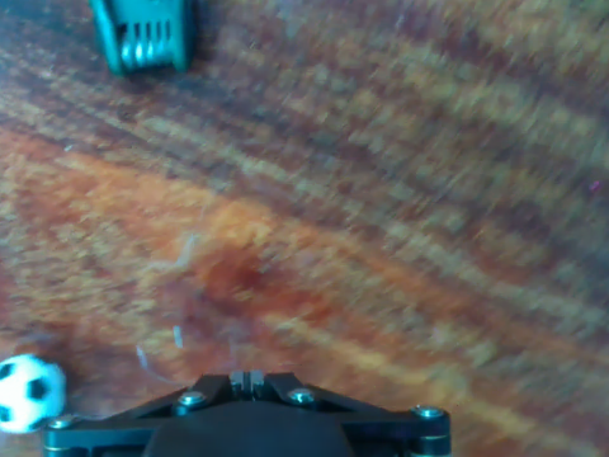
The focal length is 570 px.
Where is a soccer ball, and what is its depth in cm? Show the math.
Location: (23, 382)
Opposite edges: (22, 356), (22, 432)
Size in pixels = 432 − 356 = 76 px
Physical size ≈ 3.3 cm
Depth = focal length × physical size ÷ size in pixels = 570 × 3.3 ÷ 76 = 24.8 cm
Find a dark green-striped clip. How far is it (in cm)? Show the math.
Location: (145, 27)
Opposite edges: (98, 38), (194, 38)
Size in pixels = 194 − 98 = 96 px
Physical size ≈ 4.2 cm
Depth = focal length × physical size ÷ size in pixels = 570 × 4.2 ÷ 96 = 24.9 cm
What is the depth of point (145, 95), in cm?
27.2
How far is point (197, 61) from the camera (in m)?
0.27
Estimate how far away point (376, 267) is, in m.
0.28
